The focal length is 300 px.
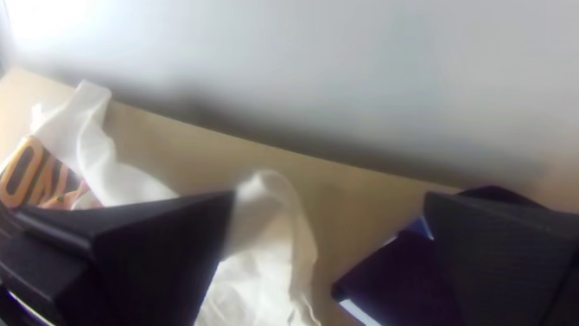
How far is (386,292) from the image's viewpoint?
171 millimetres

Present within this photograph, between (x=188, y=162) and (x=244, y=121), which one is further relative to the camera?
(x=244, y=121)

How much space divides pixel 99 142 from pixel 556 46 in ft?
1.865

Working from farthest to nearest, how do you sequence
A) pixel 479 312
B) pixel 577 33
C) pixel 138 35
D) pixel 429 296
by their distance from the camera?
pixel 138 35, pixel 577 33, pixel 429 296, pixel 479 312

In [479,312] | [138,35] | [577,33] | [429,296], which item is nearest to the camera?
[479,312]

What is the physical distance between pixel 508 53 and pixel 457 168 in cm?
22.8

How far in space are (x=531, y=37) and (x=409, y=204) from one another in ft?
0.842

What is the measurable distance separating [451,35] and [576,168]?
0.381m

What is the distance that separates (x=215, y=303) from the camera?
25.8cm

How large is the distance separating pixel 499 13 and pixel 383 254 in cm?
29.0

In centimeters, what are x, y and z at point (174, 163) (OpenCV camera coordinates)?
(-14.4, 0.4, 35.5)

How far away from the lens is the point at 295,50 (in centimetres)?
37.8

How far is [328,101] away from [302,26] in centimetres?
12.3

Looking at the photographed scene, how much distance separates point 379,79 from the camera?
37.0 cm

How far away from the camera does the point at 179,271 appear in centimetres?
7.5

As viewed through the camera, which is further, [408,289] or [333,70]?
[333,70]

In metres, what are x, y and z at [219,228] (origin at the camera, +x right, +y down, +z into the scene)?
(-0.024, 0.023, 0.099)

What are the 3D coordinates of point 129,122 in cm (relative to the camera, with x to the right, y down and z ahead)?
(-24.2, -5.2, 39.6)

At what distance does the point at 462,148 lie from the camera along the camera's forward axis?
1.350 feet

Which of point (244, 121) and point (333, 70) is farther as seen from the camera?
point (244, 121)

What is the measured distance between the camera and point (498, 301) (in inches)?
2.23

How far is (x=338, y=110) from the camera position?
0.435 m

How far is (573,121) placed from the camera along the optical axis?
0.294 meters
